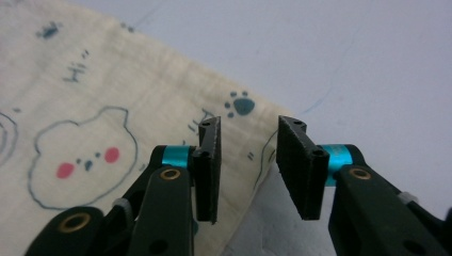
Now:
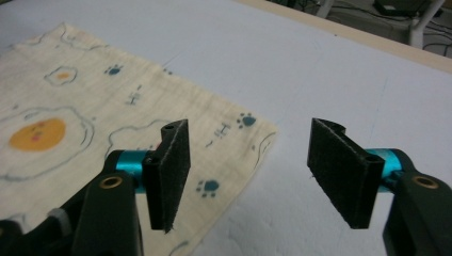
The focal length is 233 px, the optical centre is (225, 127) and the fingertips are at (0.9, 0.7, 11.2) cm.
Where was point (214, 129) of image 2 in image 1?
[189, 120]
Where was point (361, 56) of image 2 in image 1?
out of view
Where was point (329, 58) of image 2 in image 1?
out of view
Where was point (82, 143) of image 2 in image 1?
[2, 152]
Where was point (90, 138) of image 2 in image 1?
[11, 143]
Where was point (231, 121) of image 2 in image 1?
[216, 105]
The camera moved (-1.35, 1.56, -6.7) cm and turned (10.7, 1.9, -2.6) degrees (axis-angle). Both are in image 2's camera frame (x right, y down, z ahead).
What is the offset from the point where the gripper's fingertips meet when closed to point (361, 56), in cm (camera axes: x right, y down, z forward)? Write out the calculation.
Match in image 1: out of view, so can't triangulate
Estimated depth ≈ 26.5 cm
Right of the camera ≈ 15.7 cm
Down from the camera ≈ -8.3 cm
Offset = (right, down, depth) − fingertips = (15.7, -8.3, 26.5) − (0.9, 0.7, 11.2) = (14.8, -9.0, 15.3) cm
Between the fingers? no
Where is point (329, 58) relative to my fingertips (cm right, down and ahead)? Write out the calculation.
Match in image 1: out of view, so can't triangulate
Estimated depth ≈ 26.1 cm
Right of the camera ≈ 11.8 cm
Down from the camera ≈ -7.9 cm
Offset = (right, down, depth) − fingertips = (11.8, -7.9, 26.1) − (0.9, 0.7, 11.2) = (10.9, -8.6, 14.9) cm
Between the fingers? no
